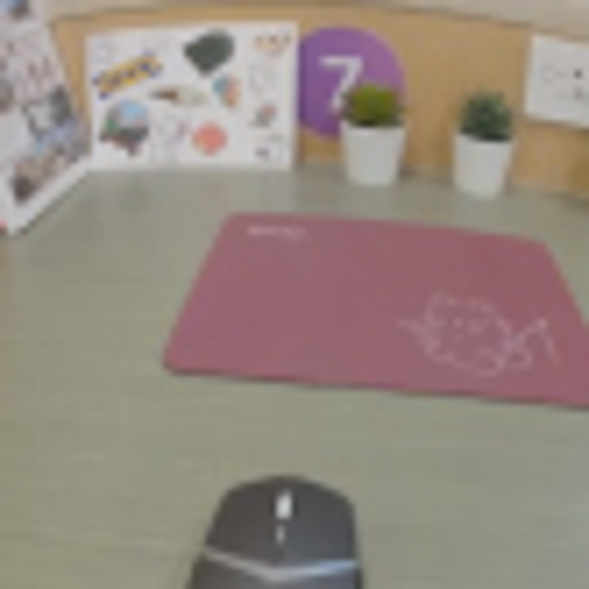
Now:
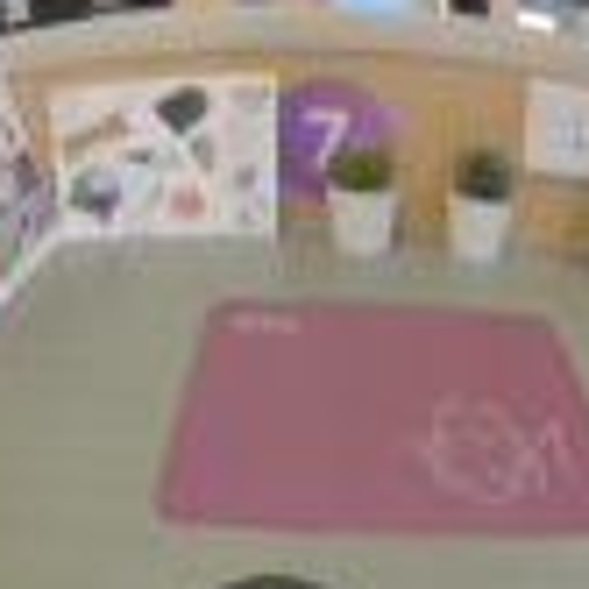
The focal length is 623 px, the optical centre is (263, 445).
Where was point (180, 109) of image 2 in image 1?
[207, 53]
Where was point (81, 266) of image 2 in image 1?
[109, 191]
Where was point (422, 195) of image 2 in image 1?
[429, 135]
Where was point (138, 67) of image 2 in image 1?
[169, 14]
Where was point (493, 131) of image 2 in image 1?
[495, 78]
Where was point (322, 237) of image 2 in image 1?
[335, 171]
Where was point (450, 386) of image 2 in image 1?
[445, 286]
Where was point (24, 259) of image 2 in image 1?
[56, 180]
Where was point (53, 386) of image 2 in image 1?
[77, 278]
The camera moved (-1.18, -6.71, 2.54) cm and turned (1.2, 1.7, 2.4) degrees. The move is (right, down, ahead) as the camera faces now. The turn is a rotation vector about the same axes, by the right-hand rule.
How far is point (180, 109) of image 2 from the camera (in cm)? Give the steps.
In image 1: (207, 53)
Lens distortion: too large to triangulate
Depth by eye ≈ 49.4 cm
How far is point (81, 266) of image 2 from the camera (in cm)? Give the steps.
In image 1: (109, 191)
Lens distortion: too large to triangulate
Depth by eye ≈ 52.6 cm
